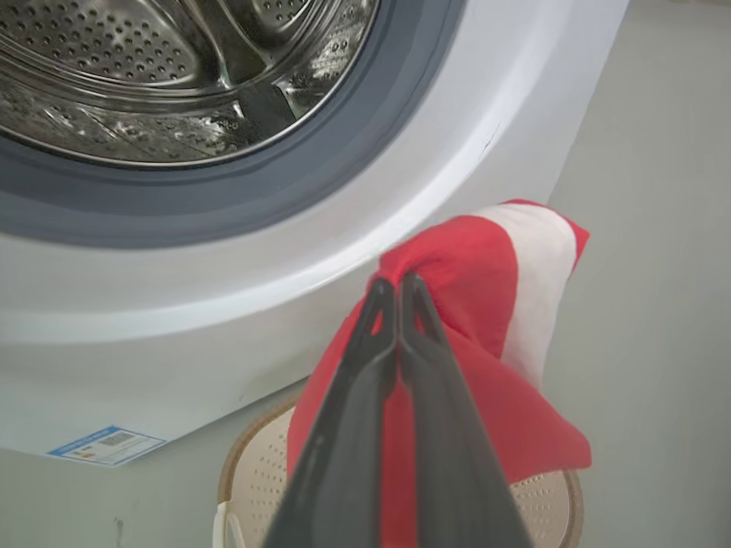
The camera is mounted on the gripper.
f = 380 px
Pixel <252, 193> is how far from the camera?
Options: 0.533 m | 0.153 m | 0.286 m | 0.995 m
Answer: 0.286 m
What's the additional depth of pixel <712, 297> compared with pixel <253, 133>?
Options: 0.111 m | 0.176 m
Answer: 0.176 m
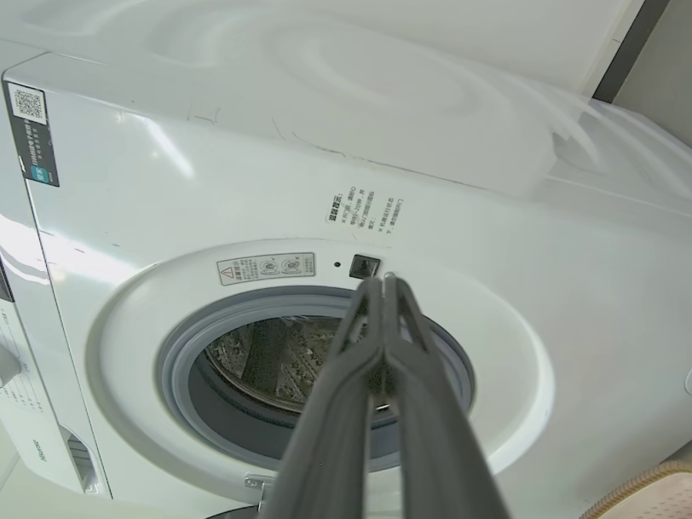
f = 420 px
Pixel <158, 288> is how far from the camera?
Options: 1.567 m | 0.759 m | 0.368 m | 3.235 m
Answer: 0.368 m
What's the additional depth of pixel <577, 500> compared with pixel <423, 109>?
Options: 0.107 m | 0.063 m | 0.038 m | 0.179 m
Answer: 0.179 m
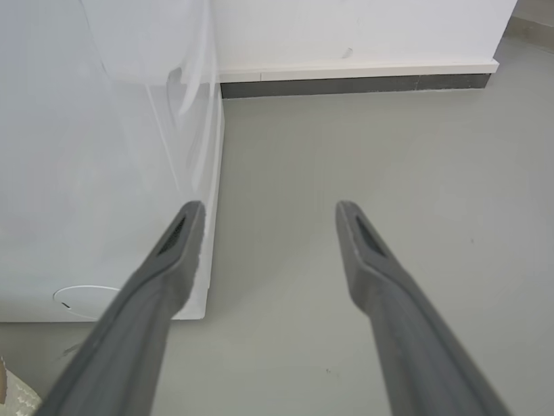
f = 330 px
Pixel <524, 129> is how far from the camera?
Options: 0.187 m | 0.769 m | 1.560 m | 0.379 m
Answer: 0.769 m
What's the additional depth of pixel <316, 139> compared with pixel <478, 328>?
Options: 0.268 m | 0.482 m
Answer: 0.268 m
